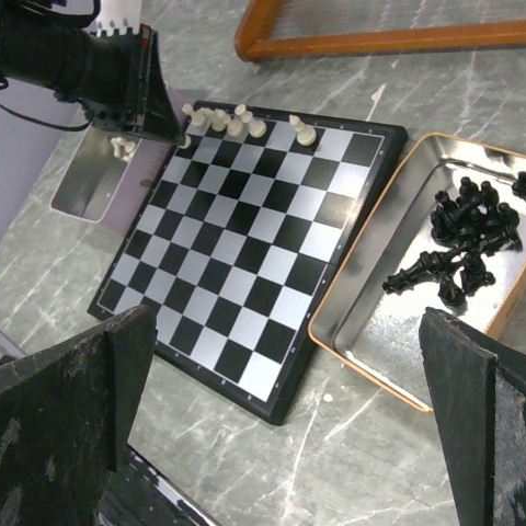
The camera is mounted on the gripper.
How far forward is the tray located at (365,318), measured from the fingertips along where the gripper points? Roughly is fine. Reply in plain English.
About 5 inches.
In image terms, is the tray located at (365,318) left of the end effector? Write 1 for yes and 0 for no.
0
